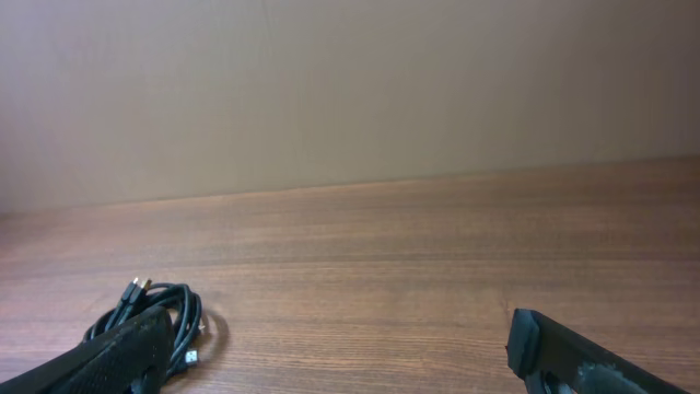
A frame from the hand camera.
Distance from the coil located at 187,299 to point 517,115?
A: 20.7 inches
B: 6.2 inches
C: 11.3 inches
A
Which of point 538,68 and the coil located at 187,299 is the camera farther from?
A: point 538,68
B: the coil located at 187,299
A
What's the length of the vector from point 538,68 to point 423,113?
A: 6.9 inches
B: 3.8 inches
A
